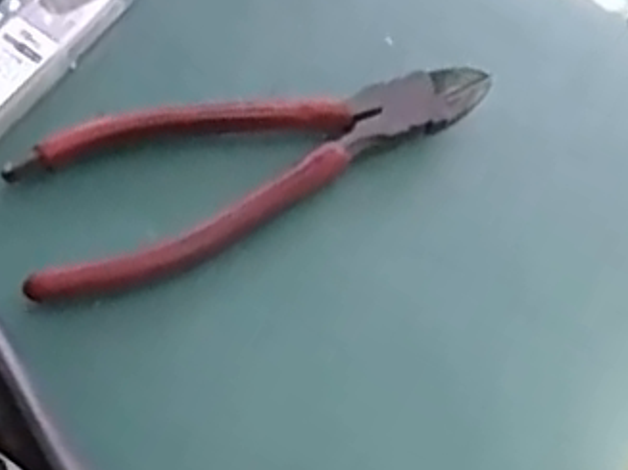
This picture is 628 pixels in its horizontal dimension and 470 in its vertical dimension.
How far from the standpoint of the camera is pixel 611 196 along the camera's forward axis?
1.243 ft

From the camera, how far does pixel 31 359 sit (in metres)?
0.327

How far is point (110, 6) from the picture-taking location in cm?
37.9

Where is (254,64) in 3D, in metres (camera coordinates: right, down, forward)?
(-0.020, -0.056, 0.382)

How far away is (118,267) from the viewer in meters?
0.333

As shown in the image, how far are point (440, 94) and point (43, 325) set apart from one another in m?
0.145

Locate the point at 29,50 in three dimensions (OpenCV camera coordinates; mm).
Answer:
(-90, -58, 360)

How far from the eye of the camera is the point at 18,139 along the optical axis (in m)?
0.362

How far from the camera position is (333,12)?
1.306 ft

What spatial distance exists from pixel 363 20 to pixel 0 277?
0.153 meters

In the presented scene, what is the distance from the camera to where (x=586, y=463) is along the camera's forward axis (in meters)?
0.344

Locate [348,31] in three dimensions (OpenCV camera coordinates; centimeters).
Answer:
(1.1, -6.9, 39.6)

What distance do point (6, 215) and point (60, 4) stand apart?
2.99 inches

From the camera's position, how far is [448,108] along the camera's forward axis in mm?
374

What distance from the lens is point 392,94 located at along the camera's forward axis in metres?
0.370
